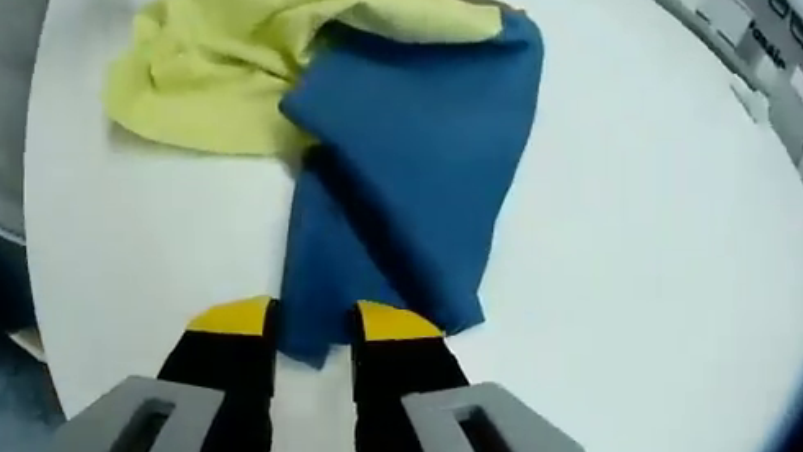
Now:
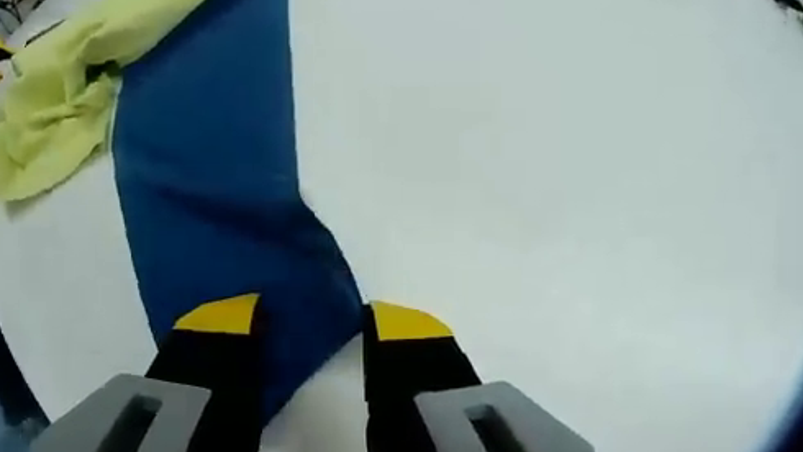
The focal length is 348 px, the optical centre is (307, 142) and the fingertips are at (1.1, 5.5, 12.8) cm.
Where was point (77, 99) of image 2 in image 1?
[302, 60]
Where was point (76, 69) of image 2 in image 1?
[319, 25]
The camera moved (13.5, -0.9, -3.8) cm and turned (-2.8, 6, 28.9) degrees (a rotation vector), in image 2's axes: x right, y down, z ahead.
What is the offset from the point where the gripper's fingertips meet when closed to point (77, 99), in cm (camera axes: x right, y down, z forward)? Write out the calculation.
Match in image 1: (302, 60)
Lens distortion: too large to triangulate
Depth by eye ~ 22.9 cm
Right of the camera ~ -18.1 cm
Down from the camera ~ -3.5 cm
Offset = (right, down, depth) - fingertips = (-18.1, -3.5, 22.9) - (1.1, 5.5, 12.8) = (-19.2, -9.0, 10.1) cm
Is that point where the fingertips would close? no
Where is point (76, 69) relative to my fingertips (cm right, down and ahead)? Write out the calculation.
Match in image 1: (319, 25)
Lens distortion: too large to triangulate
Depth by eye ~ 22.8 cm
Right of the camera ~ -18.4 cm
Down from the camera ~ -5.9 cm
Offset = (right, down, depth) - fingertips = (-18.4, -5.9, 22.8) - (1.1, 5.5, 12.8) = (-19.5, -11.4, 10.0) cm
Is that point where the fingertips would close? no
